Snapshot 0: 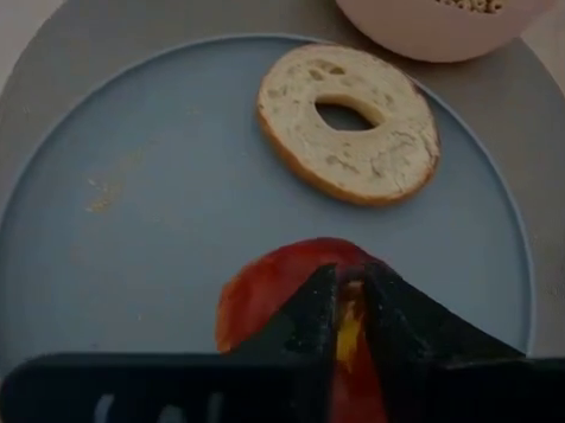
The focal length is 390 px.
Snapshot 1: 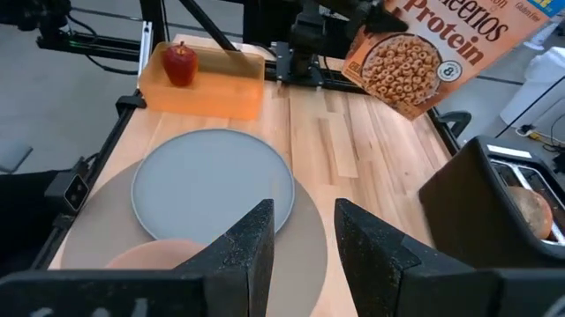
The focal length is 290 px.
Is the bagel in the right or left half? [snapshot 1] right
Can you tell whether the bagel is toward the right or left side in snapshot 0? right
